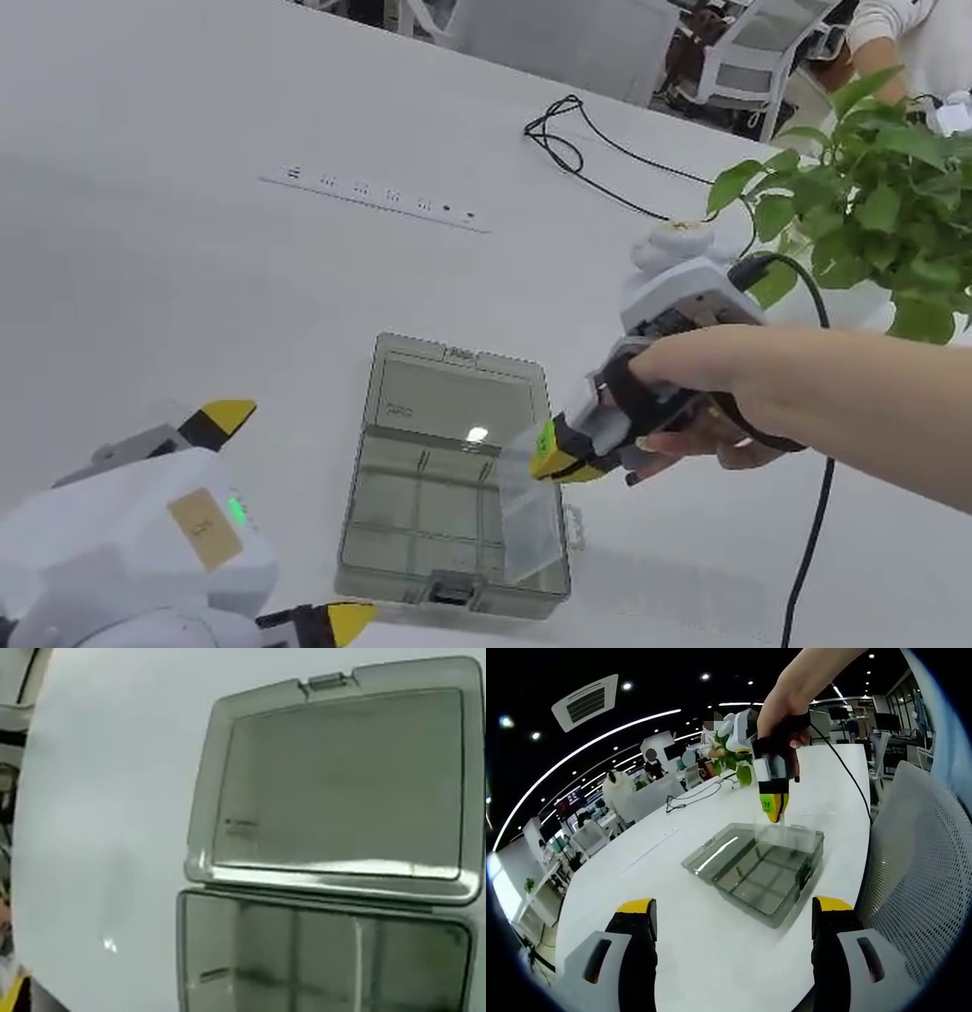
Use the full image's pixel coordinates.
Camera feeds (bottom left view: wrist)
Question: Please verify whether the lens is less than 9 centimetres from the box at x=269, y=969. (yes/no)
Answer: No

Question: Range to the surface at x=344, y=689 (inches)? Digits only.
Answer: 7.1

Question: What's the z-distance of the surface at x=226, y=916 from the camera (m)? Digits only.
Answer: 0.239

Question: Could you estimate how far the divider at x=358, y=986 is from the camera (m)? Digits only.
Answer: 0.184

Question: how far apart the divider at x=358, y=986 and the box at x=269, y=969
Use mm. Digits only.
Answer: 60

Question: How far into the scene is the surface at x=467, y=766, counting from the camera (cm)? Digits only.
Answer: 13.5

